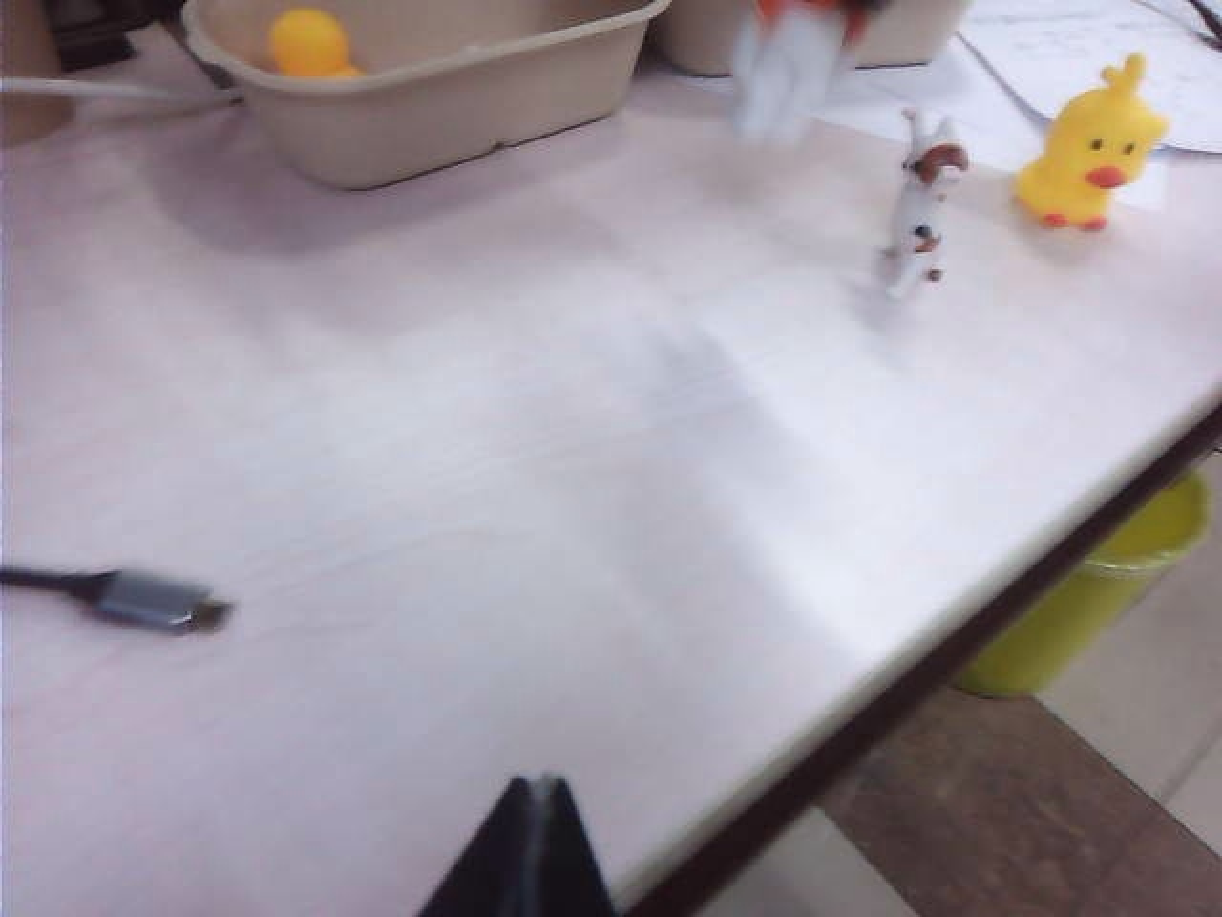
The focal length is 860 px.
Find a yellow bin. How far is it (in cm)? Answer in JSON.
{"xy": [1108, 583], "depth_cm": 83.2}
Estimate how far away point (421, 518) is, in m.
0.23
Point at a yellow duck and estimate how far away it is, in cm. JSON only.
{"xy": [306, 39], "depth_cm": 32.7}
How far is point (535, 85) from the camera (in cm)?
33.9
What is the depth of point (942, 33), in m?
0.42
